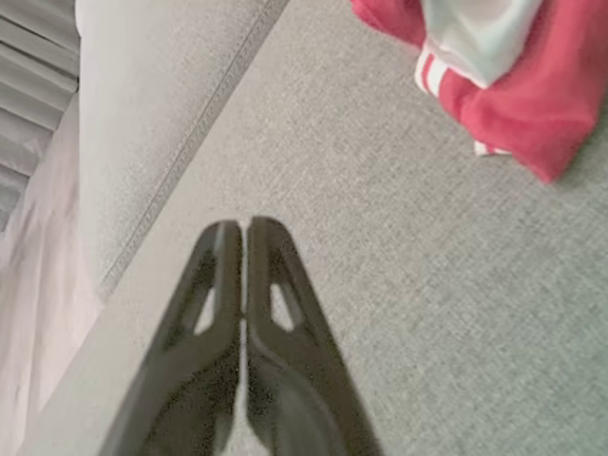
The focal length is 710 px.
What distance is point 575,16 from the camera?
0.536 ft

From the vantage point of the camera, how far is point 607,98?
6.85 inches

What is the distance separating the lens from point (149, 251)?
0.43 metres

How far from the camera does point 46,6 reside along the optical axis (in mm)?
3449

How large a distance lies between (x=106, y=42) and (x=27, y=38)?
287.5cm

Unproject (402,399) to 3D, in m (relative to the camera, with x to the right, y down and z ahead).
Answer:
(0.025, 0.045, 0.191)

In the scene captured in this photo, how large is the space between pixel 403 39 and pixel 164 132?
46.6 cm

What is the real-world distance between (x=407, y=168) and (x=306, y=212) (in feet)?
0.17

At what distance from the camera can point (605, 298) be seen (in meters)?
0.16

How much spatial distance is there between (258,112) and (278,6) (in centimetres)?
24.7

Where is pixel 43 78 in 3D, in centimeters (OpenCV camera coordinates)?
(-138.2, -79.5, 360.9)

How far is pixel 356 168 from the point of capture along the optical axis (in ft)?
0.81

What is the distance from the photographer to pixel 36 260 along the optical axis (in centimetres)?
270.0

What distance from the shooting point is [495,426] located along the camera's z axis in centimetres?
16.7

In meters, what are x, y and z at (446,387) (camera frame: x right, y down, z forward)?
(0.035, 0.039, 0.181)

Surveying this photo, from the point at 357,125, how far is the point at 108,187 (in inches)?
18.45

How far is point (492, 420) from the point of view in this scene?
0.17m
